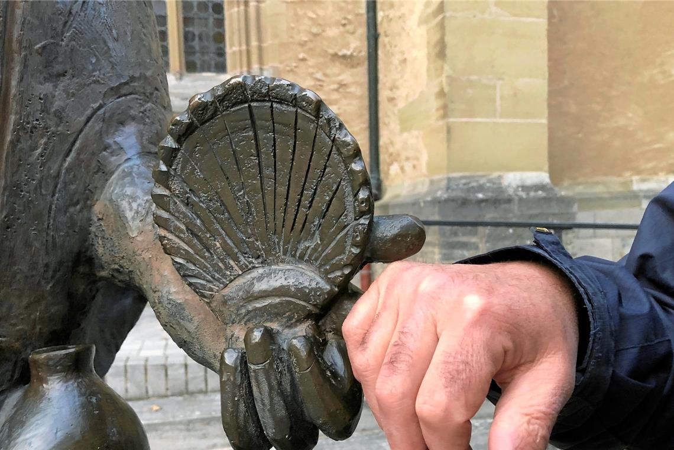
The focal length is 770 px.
So how far away from us is the surface at x=319, y=280 in this picture? Answer: ~381 mm
So how far away from us is the jacket cuff in this picture? Answer: ~439 mm
So how far away from us is the surface at x=295, y=378 in this picture? Answer: ~370 mm
So how far away from us is the surface at x=13, y=381 in this picture? Answer: ~456 mm
So how far away from us is the surface at x=246, y=147 in this picture? Answer: ~382 mm
Next, the distance between the jacket cuff at x=593, y=335 and the surface at x=295, y=378. Answer: ~181 mm
How far apart are the surface at x=246, y=147 and the surface at x=319, y=280 in real space, point to point? Answer: ~76 mm
